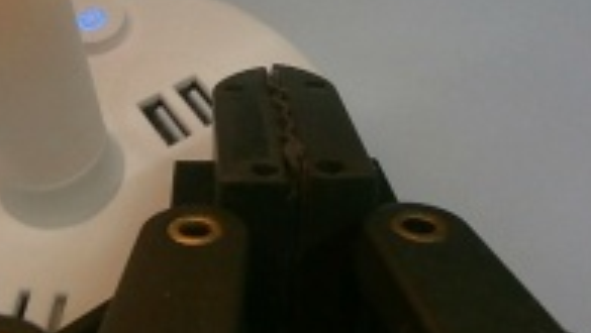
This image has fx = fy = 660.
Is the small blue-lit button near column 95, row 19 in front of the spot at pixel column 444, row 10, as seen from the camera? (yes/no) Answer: Yes.
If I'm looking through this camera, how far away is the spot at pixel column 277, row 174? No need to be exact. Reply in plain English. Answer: The picture puts the spot at pixel column 277, row 174 at a depth of 8 centimeters.
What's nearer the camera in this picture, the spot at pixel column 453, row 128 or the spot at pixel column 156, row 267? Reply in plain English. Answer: Of the spot at pixel column 453, row 128 and the spot at pixel column 156, row 267, the one in front from the camera's view is the spot at pixel column 156, row 267.
